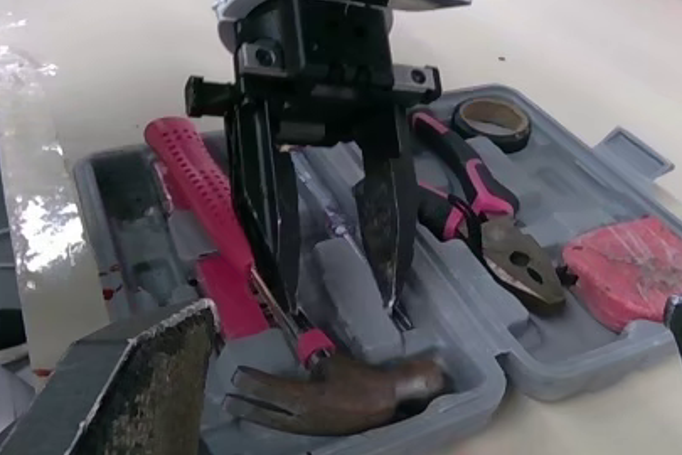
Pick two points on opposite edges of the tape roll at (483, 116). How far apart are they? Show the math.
Actual span ≈ 4.3 cm
Edges: (455, 106), (529, 133)
Apparent span = √((529 - 455)² + (133 - 106)²) = 79 px
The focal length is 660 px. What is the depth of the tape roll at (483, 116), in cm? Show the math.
Distance = focal length · actual span / apparent span = 660 · 4.3 / 79 = 35.9 cm
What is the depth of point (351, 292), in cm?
25.6
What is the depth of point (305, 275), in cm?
26.4
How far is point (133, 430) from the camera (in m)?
0.071
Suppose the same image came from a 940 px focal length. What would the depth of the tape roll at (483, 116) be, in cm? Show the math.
Distance = focal length · actual span / apparent span = 940 · 4.3 / 79 = 51.2 cm
